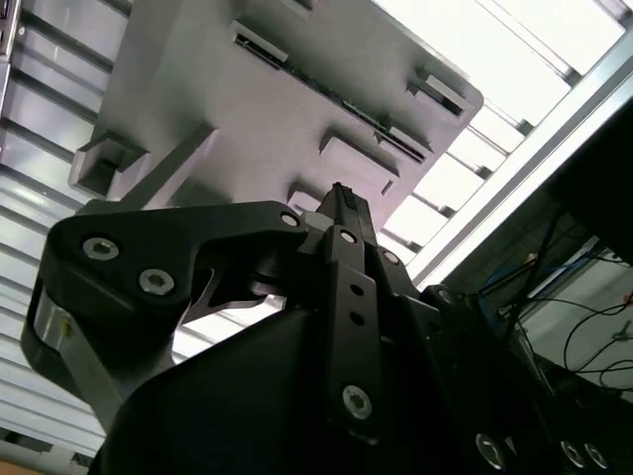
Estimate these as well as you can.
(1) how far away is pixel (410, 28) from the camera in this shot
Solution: 238 millimeters or so.
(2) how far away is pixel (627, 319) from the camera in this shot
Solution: 1236 millimeters or so.
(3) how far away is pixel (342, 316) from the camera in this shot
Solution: 82 millimeters or so.
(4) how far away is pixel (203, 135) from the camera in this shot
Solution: 258 millimeters or so.
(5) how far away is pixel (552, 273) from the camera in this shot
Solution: 1076 millimeters or so.
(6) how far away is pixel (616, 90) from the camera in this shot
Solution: 251 millimeters or so.
